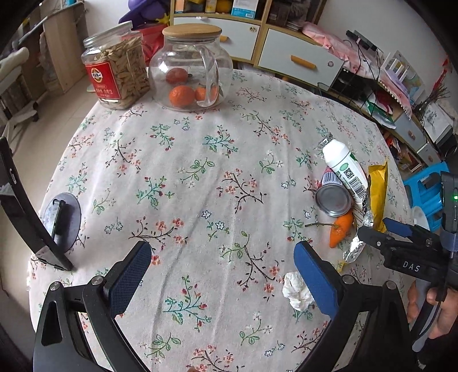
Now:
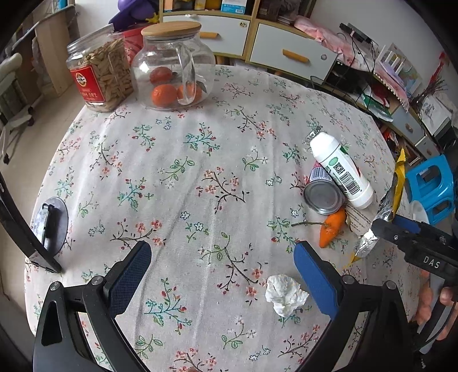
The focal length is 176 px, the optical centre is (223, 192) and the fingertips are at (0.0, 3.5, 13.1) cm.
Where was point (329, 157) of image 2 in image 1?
[340, 162]
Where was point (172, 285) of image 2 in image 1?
[193, 283]
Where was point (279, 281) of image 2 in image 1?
[296, 277]
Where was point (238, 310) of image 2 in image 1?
[256, 306]
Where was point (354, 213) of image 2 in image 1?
[360, 216]
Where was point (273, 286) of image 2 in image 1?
[290, 282]
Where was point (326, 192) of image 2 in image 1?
[336, 196]
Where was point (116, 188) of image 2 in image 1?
[134, 186]
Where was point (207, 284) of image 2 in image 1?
[227, 281]
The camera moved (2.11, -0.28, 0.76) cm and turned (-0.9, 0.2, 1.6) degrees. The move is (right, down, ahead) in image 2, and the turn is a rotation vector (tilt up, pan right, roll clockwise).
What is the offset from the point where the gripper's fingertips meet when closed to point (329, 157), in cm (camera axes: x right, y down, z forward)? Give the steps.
In image 1: (340, 162)
Lens distortion: too large to triangulate
Depth by eye ≈ 17.0 cm
Right of the camera ≈ 11.9 cm
Down from the camera ≈ -4.0 cm
From the fingertips = (right, down, depth) − fingertips = (11.9, -4.0, 17.0) − (0.0, 3.5, 13.1) = (11.9, -7.5, 3.9) cm
Between the fingers? no
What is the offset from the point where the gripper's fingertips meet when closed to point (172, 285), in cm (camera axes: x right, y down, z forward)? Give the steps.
In image 1: (193, 283)
Lens distortion: too large to triangulate
Depth by eye ≈ 14.4 cm
Right of the camera ≈ -4.8 cm
Down from the camera ≈ 8.8 cm
From the fingertips = (right, down, depth) − fingertips = (-4.8, 8.8, 14.4) − (0.0, 3.5, 13.1) = (-4.8, 5.3, 1.3) cm
Between the fingers? no
